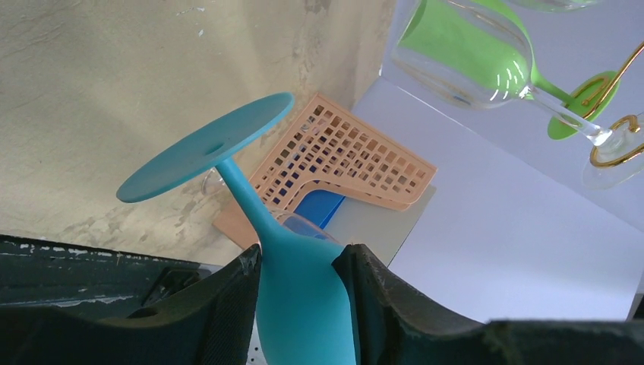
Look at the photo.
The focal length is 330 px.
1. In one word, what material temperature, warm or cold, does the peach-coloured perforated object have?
Unknown.
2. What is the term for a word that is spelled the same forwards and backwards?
A palindrome.
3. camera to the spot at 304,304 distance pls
13.4 cm
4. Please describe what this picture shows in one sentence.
A dark gripper holds a teal stemmed goblet upside down above a concrete-like floor, near a white surface with clear and green stemware and a peach-coloured perforated object.
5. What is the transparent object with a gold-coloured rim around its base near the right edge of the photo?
It is a clear stemmed glass.
